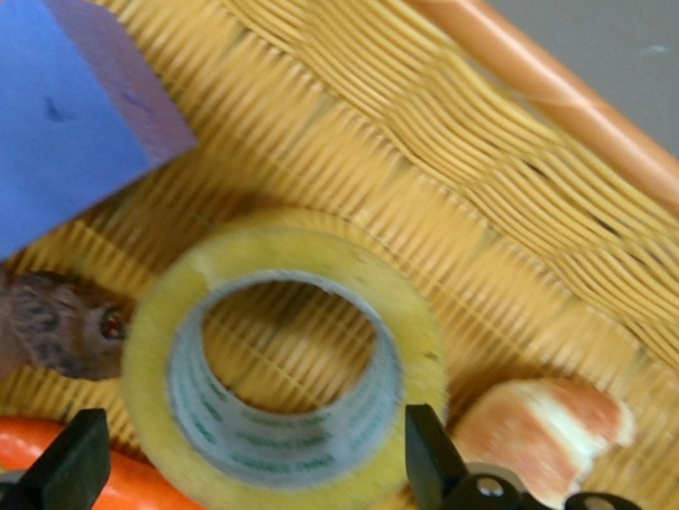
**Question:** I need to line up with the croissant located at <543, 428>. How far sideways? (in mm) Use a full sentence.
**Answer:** The left/right displacement of the croissant located at <543, 428> relative to the tool tip is 105 millimeters right.

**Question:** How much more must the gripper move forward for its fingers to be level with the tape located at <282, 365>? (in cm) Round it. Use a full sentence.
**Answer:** Depth-wise, along the approach, the tape located at <282, 365> lies in front of the fingers by 6 centimeters.

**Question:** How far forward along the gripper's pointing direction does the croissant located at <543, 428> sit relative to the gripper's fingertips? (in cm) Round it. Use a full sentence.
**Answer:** The fingertips would come level with the croissant located at <543, 428> after a forward move of 2 centimeters.

